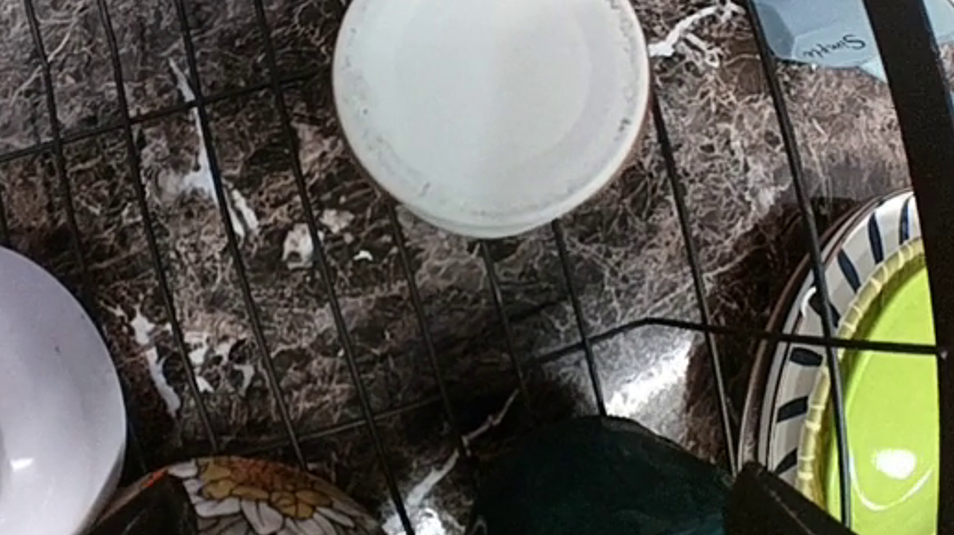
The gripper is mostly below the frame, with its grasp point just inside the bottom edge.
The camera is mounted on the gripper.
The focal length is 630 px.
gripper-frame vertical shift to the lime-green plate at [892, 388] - 8.7 centimeters down
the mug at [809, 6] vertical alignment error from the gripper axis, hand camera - 6.1 centimeters up
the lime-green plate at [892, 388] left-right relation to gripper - Right
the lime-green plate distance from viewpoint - 22.1 centimeters
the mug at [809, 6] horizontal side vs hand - Right
